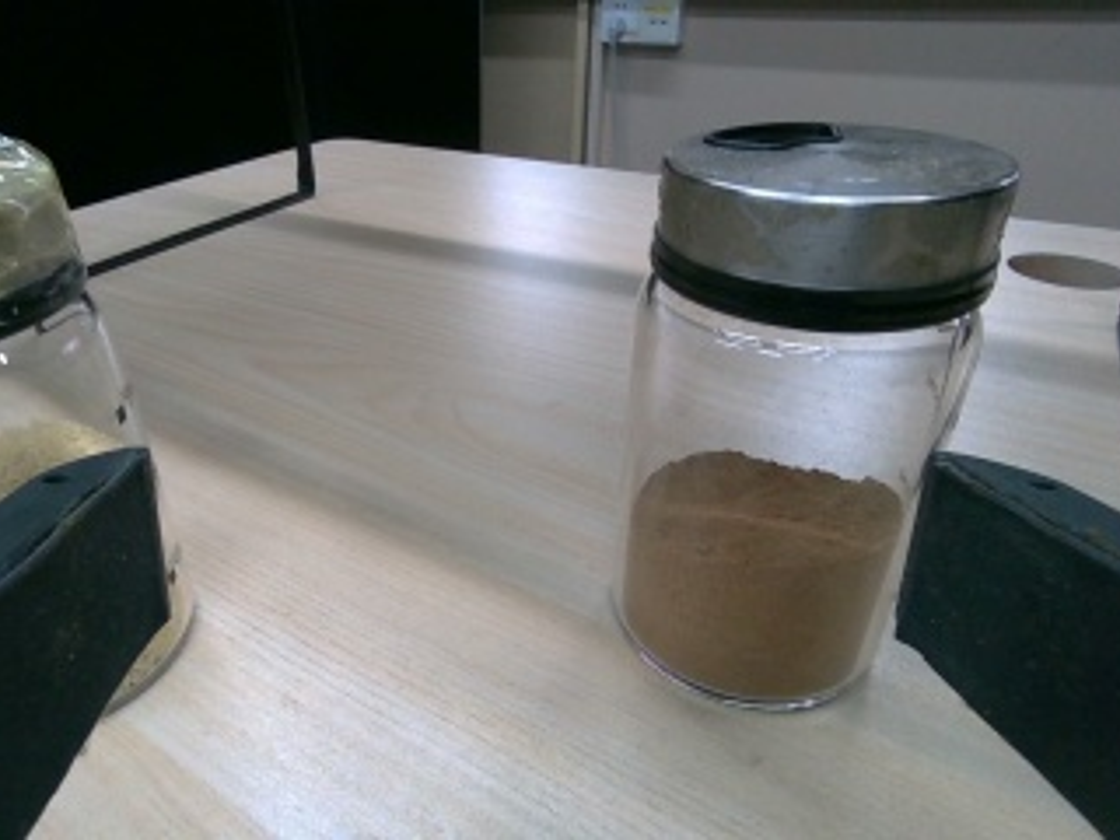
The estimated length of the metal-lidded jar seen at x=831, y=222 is 0.114 metres.
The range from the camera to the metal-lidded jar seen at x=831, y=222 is 0.109 metres.
